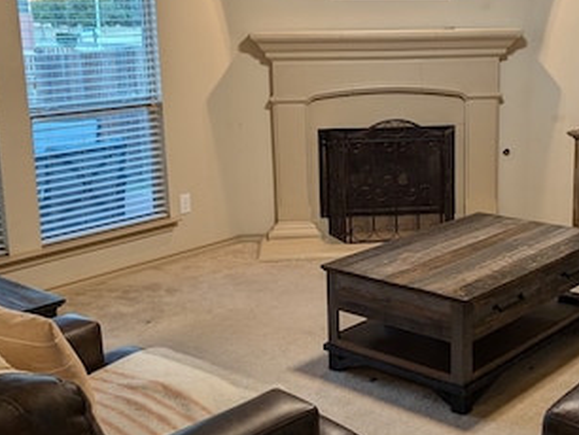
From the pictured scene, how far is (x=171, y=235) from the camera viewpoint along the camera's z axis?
5332mm

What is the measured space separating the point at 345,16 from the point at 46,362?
12.7 feet

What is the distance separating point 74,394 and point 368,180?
13.4 feet

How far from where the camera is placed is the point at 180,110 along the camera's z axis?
5223 millimetres

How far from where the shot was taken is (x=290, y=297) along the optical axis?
14.8 ft

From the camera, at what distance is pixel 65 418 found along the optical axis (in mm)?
1583

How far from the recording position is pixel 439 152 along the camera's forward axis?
5.55 m

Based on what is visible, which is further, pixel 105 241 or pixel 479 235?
pixel 105 241

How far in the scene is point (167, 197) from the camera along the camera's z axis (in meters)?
5.25

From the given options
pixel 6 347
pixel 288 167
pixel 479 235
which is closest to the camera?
pixel 6 347

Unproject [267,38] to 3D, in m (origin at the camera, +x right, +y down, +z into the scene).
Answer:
(-0.13, -1.14, 5.23)

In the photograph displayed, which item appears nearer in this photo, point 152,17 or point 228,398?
point 228,398

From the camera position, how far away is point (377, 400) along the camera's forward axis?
10.8 ft

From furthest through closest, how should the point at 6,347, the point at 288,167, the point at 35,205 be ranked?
the point at 288,167 → the point at 35,205 → the point at 6,347

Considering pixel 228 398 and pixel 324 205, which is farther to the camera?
pixel 324 205

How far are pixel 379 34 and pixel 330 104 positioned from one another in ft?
1.87

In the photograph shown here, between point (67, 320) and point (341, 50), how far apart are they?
10.3 ft

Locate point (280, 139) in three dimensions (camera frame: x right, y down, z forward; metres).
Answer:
(-0.05, -0.52, 5.46)

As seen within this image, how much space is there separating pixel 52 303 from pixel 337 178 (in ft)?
8.74

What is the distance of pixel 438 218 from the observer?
563 centimetres

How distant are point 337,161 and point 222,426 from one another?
380 cm

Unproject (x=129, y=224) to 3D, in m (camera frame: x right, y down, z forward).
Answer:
(-0.95, 0.04, 5.10)

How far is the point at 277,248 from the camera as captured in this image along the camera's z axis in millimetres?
5357
